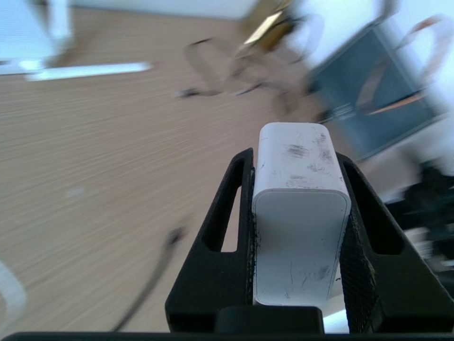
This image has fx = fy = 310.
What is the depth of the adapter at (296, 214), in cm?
9.5
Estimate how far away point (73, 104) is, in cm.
45.1
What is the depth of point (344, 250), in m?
0.096
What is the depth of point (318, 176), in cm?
9.5
